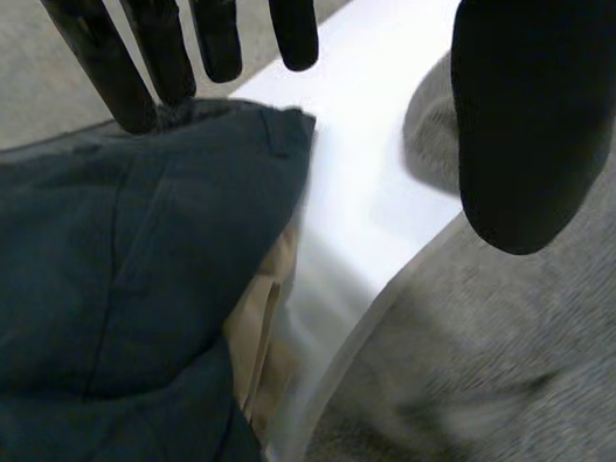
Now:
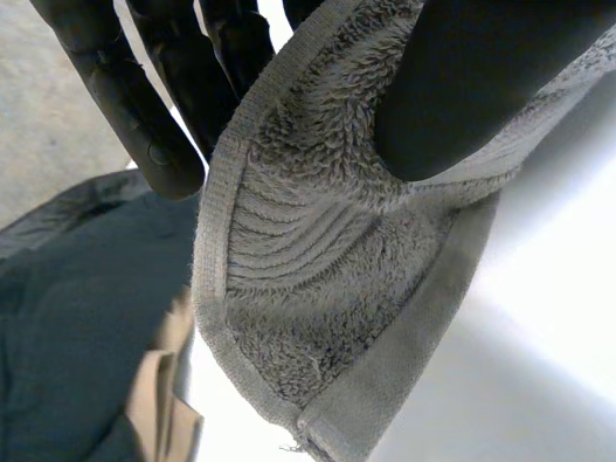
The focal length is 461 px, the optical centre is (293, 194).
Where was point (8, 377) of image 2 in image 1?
[117, 251]
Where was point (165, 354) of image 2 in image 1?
[275, 282]
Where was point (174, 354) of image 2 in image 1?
[282, 282]
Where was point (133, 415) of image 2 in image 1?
[233, 337]
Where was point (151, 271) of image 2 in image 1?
[265, 194]
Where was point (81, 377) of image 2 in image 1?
[191, 276]
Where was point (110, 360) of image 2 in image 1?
[221, 269]
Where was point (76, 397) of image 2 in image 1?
[184, 295]
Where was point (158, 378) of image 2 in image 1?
[267, 304]
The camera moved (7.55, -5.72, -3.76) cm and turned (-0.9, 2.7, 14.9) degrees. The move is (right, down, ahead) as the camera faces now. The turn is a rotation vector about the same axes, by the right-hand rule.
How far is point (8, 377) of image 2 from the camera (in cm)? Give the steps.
Match in image 1: (117, 251)
Lens distortion: small
Corrected for the turn = (117, 251) rotated by (0.9, -2.7, -14.9) degrees = (113, 292)
Shift in x = 113 - 8 = 105 px
Pixels from centre = 113 - 293 = -180 px
Depth = (focal length · move right - pixels from centre · move ahead) / shift = (461 · 7.55 - (-180) · (-3.76)) / 105 = (3480.55 - 676.8) / 105 = 2803.75 / 105 = 26.7 cm
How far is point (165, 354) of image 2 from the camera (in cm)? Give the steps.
Match in image 1: (275, 282)
Lens distortion: small
Corrected for the turn = (275, 282) rotated by (0.9, -2.7, -14.9) degrees = (276, 279)
Shift in x = 276 - 165 = 111 px
Pixels from centre = 276 - 293 = -17 px
Depth = (focal length · move right - pixels from centre · move ahead) / shift = (461 · 7.55 - (-17) · (-3.76)) / 111 = (3480.55 - 63.92) / 111 = 3416.63 / 111 = 30.8 cm
